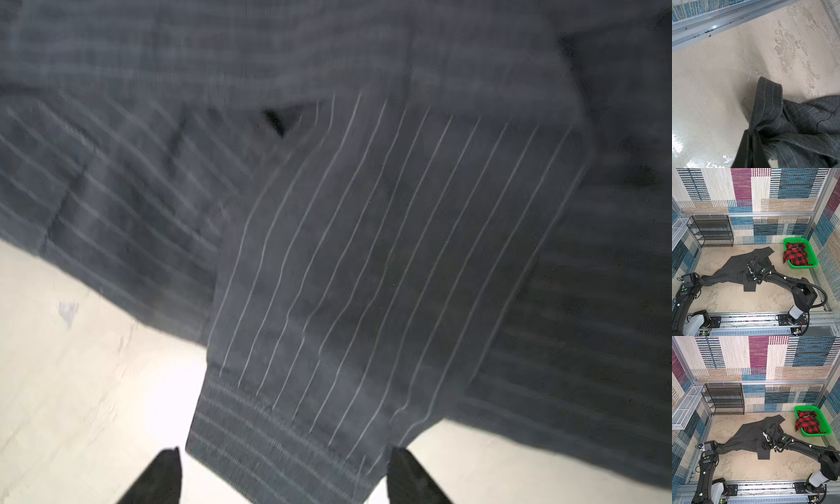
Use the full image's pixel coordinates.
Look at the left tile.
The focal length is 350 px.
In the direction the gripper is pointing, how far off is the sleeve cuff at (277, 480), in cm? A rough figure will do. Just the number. 6
